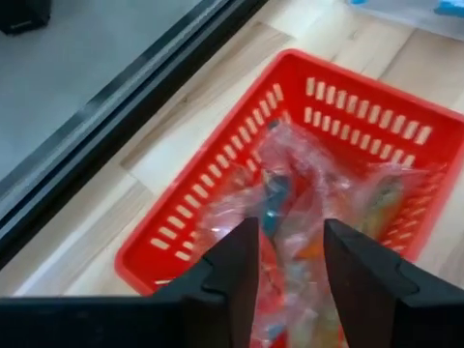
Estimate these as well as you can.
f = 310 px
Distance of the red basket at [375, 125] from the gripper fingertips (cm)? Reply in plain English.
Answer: Straight-line range from the fingertips to the red basket: 9.7 cm.
